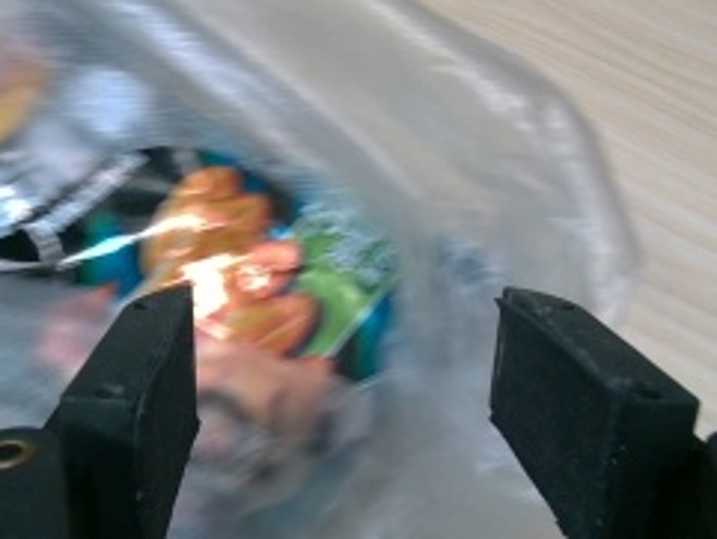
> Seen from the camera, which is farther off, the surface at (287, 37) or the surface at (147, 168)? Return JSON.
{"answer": "surface at (287, 37)"}
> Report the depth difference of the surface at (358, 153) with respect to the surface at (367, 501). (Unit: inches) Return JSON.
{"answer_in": 2.0}
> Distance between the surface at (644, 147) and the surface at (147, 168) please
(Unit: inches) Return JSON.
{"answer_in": 7.6}
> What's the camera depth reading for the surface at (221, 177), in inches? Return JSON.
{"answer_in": 7.2}
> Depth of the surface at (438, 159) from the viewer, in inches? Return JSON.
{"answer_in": 10.4}
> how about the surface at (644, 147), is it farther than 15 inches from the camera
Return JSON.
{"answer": false}
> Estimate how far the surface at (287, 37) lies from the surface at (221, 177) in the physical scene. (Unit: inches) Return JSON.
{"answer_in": 5.1}
